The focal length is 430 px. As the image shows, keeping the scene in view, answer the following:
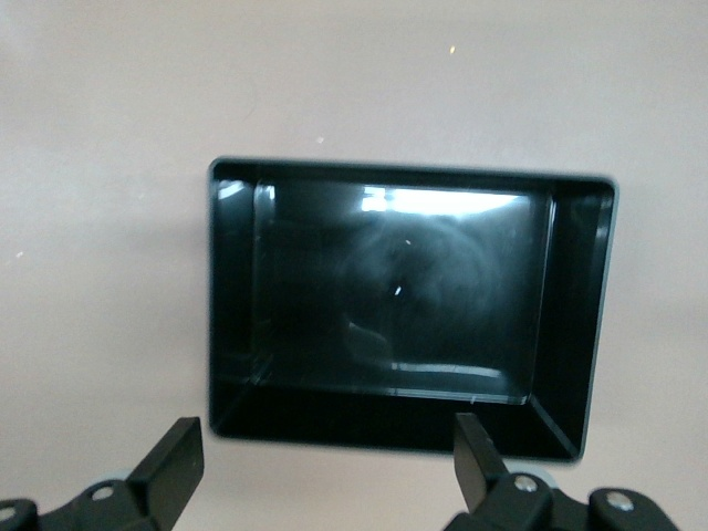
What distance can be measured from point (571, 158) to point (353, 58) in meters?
0.237

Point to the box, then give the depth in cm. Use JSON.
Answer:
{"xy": [570, 322], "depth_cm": 38.8}

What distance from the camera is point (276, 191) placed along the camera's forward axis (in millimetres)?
442

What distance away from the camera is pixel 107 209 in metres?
0.454

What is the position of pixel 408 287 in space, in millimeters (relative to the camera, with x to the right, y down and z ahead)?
(54, 21, 448)

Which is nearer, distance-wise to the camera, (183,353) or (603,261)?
(603,261)

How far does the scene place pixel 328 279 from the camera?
452mm

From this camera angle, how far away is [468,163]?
427 millimetres

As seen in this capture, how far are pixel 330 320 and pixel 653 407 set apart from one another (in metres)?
0.356

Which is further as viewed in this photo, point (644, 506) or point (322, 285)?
point (322, 285)

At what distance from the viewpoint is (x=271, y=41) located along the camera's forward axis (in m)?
0.422

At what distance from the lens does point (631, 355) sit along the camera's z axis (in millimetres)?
445

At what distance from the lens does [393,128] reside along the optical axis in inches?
16.81

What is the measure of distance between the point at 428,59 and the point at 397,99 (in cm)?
4.8

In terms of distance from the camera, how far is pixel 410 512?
48.2 centimetres

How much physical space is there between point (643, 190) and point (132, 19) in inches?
21.23

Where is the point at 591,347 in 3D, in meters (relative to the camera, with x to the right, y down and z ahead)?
(0.197, 0.068, 0.357)

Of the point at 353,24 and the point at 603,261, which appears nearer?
the point at 603,261
